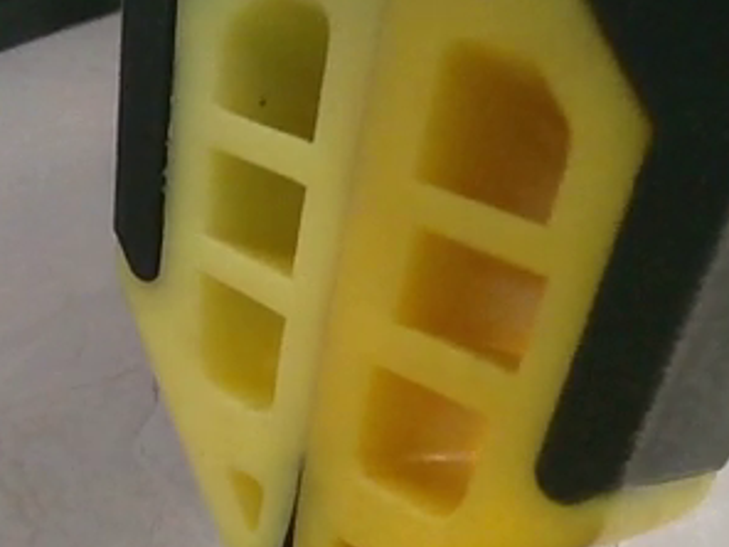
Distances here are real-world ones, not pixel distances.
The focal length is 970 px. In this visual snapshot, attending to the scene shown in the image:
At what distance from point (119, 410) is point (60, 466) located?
2.5 cm

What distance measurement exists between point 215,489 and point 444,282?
0.105ft

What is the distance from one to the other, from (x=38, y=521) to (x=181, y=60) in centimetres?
22.4

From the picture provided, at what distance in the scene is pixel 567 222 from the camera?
61mm

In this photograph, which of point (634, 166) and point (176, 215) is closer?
point (634, 166)

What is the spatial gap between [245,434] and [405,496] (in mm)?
16

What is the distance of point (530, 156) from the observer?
0.069m

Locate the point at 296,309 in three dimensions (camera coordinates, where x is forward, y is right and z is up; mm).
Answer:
(76, -5, -3)

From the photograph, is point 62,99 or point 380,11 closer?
point 380,11

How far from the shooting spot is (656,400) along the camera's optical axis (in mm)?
60

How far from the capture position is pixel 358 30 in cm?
6.7

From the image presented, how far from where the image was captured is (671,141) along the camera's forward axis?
5.6cm

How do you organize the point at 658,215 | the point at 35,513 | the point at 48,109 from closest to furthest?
the point at 658,215 < the point at 35,513 < the point at 48,109

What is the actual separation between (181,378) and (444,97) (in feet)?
0.121

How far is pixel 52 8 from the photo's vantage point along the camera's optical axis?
0.429 metres

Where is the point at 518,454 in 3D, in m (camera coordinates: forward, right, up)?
(0.067, 0.011, -0.013)

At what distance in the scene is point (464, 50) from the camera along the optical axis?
6.4 centimetres

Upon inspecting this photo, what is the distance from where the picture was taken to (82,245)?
34.5 centimetres

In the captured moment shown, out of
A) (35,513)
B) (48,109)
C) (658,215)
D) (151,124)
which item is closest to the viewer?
(658,215)

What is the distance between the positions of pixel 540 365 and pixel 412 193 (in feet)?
0.048

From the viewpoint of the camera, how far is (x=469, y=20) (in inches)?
2.45

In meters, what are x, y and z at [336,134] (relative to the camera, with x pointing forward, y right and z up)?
(0.070, -0.002, 0.010)

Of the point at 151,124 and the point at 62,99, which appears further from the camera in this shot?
the point at 62,99
